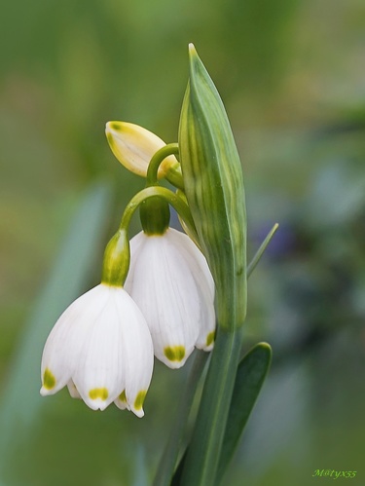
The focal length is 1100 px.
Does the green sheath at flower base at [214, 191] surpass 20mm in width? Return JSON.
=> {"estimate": false}
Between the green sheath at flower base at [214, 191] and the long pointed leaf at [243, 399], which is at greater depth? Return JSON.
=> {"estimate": "long pointed leaf"}
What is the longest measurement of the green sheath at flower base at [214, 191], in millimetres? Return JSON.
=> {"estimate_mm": 39}
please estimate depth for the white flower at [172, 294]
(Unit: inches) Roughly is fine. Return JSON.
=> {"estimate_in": 6}
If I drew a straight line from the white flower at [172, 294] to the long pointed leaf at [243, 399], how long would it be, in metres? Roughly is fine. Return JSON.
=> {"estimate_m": 0.03}
